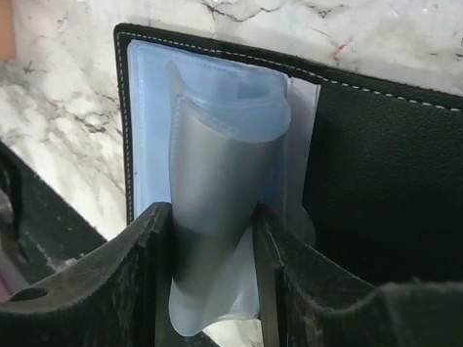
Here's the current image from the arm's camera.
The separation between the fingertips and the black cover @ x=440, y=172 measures 7.4cm.
